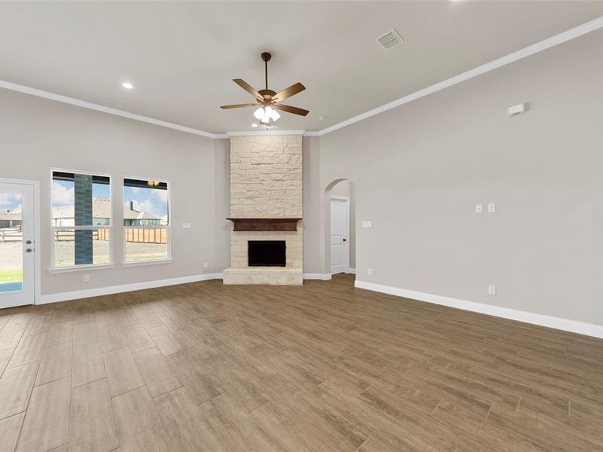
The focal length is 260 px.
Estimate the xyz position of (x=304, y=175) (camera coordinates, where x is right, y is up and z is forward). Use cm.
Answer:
(7, 122, 626)

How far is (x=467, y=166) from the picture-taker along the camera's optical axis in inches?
155

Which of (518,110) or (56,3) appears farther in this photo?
(518,110)

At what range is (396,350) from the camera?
266 centimetres

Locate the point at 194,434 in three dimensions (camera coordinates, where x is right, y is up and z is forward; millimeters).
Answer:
(-658, -1273, 1581)

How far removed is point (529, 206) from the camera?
11.1ft

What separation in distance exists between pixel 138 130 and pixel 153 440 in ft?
17.9

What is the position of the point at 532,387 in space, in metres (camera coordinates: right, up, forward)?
(1.81, -1.27, 2.07)

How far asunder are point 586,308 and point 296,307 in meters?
3.50

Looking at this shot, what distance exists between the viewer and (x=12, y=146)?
4.01 meters

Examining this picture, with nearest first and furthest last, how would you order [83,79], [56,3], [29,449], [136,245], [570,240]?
[29,449] < [56,3] < [570,240] < [83,79] < [136,245]

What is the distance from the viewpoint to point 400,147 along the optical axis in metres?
4.75

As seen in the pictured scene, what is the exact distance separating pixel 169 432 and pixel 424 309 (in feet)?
11.7

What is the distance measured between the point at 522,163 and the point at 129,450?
4.80m

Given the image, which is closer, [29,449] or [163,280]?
[29,449]

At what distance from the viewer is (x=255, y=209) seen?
6.09m

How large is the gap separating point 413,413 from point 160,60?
15.4ft

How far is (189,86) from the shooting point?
4099 millimetres

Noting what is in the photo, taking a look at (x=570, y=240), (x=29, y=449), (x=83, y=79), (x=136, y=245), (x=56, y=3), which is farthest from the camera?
(x=136, y=245)

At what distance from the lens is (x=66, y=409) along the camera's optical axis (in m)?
1.79

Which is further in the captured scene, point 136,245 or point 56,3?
point 136,245

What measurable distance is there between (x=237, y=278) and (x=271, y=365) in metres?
3.46

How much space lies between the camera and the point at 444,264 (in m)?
4.20
